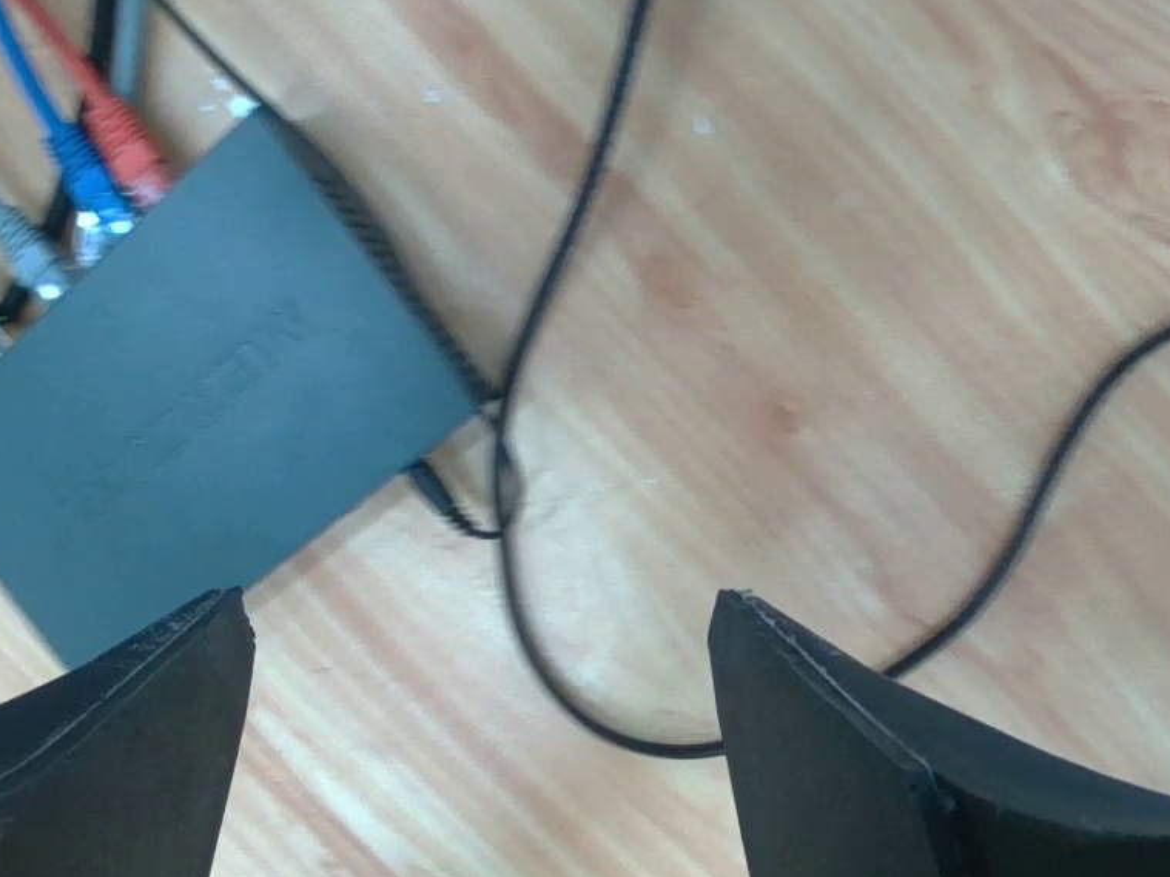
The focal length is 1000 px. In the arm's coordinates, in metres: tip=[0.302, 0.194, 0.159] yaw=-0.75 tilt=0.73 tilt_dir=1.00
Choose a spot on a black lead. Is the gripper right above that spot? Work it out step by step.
Black lead: at (441, 495)
Spot straight below the gripper: (559, 474)
Gap right in the image: about -0.033 m
Gap up in the image: about -0.005 m
Image right, in the arm's axes = (cos(yaw), sin(yaw)) = (cos(-0.75), sin(-0.75)) = (0.732, -0.682)
Image up, in the arm's axes = (-sin(yaw), cos(yaw)) = (0.682, 0.732)
Move = gap right * image right + gap up * image up = -0.033 * (0.732, -0.682) + (-0.005) * (0.682, 0.732) = (-0.028, 0.019) m
New position = tip + move = (0.302, 0.194) + (-0.028, 0.019) = (0.274, 0.213) m
Distance to move = sqrt((-0.028)^2 + 0.019^2) = 0.034 m
Lined up (within 0.02 m)? 0.034 >= 0.02, so no
